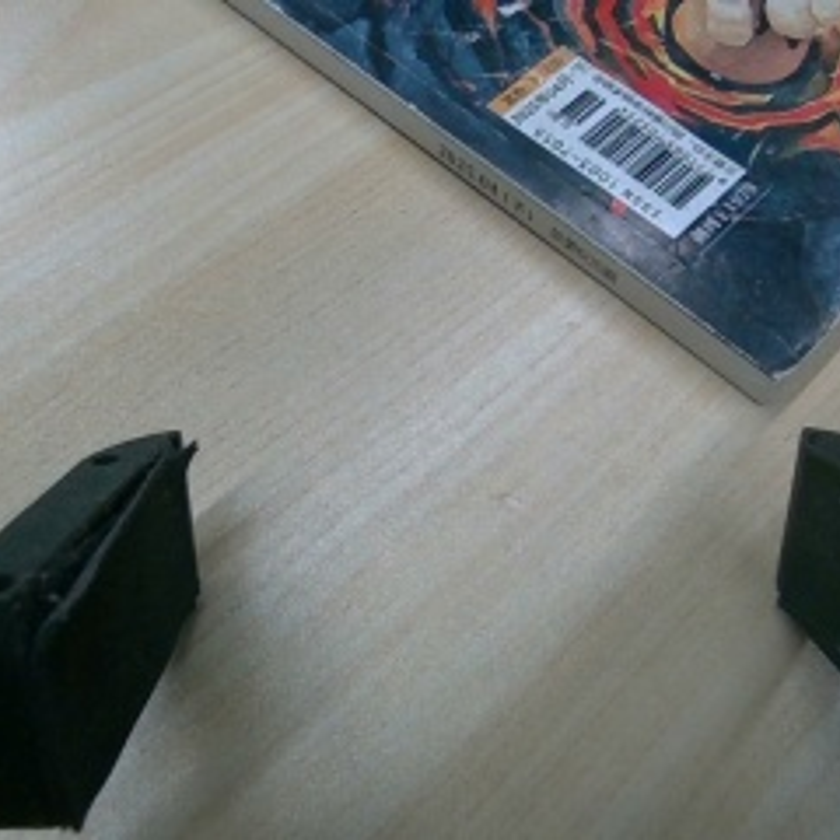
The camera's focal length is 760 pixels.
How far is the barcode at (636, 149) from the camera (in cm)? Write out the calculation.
Physical span ≈ 2.0 cm
Edges: (599, 123), (699, 193)
Span in pixels = √((699 − 599)² + (193 − 123)²) = 122 px
Distance = focal length × physical span / span in pixels = 760 × 2.0 / 122 = 12.5 cm
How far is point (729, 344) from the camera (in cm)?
11.2
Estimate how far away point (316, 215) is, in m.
0.13
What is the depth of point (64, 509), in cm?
7.0
